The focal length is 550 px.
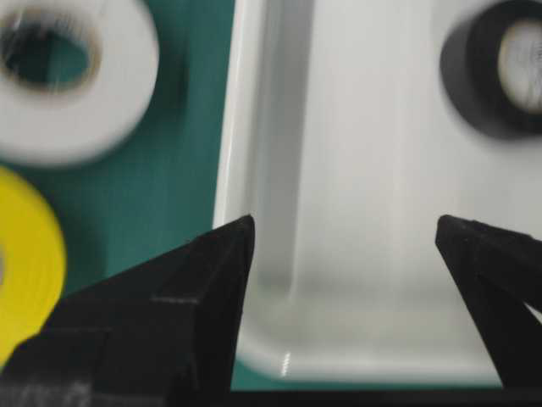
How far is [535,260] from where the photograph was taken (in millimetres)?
109

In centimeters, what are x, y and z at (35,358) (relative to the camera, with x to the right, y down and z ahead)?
(-3.0, 1.9, 7.2)

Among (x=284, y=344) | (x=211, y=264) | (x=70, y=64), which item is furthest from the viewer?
(x=70, y=64)

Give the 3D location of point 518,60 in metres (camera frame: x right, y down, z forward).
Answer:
(0.116, -0.069, 0.253)

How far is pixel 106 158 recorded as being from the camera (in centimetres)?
21.3

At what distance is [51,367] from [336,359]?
0.14 m

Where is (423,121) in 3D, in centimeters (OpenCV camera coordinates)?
(7.1, -4.1, 25.2)

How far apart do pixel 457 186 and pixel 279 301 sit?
101mm

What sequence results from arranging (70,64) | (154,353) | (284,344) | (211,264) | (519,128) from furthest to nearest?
(519,128) > (70,64) > (284,344) > (211,264) > (154,353)

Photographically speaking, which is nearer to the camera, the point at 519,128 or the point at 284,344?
the point at 284,344

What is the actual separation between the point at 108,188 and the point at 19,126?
41mm

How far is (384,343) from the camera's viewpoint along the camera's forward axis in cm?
21.1

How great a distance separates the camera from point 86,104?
191 millimetres

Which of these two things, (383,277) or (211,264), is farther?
(383,277)

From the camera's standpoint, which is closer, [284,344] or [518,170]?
[284,344]

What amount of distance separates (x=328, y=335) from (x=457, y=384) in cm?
8.0

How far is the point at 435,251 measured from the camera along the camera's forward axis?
0.823 feet

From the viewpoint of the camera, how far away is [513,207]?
0.867ft

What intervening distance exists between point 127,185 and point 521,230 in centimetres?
18.5

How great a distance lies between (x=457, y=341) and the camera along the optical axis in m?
0.23

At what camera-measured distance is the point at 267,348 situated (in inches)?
7.27

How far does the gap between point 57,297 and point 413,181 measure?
0.516 feet

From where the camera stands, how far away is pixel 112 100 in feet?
0.64
